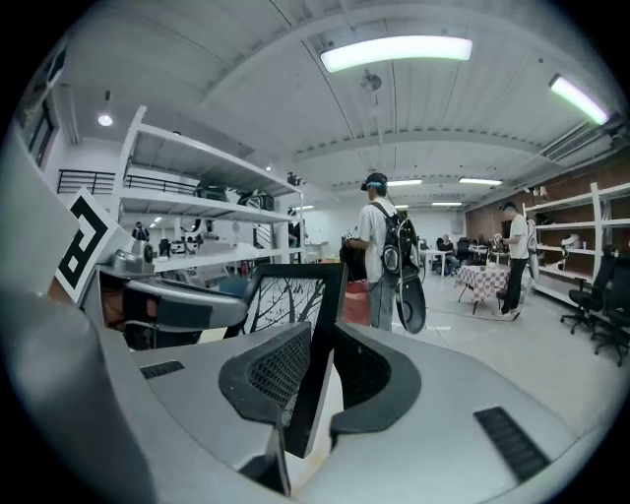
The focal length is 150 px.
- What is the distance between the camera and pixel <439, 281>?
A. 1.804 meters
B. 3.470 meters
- B
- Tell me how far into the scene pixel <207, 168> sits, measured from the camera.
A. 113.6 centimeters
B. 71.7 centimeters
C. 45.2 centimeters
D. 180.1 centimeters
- A
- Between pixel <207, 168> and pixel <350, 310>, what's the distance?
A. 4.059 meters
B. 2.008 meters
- B
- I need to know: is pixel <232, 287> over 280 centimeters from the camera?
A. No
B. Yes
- A
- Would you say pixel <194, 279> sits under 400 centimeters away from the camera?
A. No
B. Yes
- B
